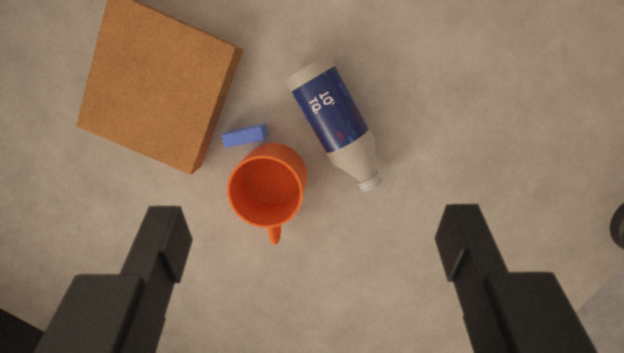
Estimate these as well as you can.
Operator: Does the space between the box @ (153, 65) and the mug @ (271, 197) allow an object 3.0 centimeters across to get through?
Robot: Yes.
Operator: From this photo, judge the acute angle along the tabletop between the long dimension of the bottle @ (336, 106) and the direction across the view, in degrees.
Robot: 60°.
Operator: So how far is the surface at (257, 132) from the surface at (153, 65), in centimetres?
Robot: 14.6 centimeters.
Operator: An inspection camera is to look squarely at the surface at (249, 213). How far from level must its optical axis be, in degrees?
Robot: 0°.
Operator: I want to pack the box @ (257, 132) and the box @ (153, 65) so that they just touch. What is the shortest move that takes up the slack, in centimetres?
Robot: 1.7 centimeters.
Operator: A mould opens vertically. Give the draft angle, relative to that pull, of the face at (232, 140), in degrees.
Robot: 90°.
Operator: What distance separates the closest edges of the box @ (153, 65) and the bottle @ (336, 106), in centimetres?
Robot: 6.6 centimeters.
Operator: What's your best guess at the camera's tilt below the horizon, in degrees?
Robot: 73°.
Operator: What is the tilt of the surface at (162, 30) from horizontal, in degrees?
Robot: 0°.
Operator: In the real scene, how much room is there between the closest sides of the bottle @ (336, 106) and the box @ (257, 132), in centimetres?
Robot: 5.4 centimeters.
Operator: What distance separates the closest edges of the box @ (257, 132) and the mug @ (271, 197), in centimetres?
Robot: 1.0 centimeters.
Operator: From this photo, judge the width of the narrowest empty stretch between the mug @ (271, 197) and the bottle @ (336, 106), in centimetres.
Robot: 3.7 centimeters.
